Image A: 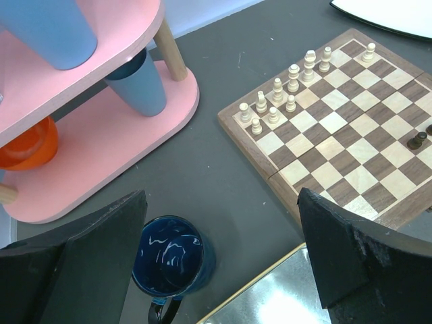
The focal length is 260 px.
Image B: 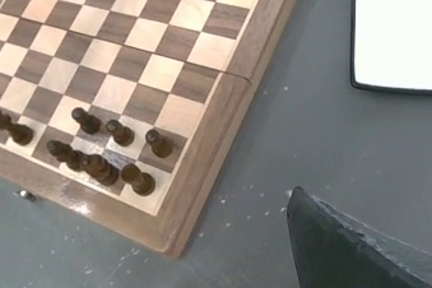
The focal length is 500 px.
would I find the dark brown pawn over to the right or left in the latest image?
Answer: left
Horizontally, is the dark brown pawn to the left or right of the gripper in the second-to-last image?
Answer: right
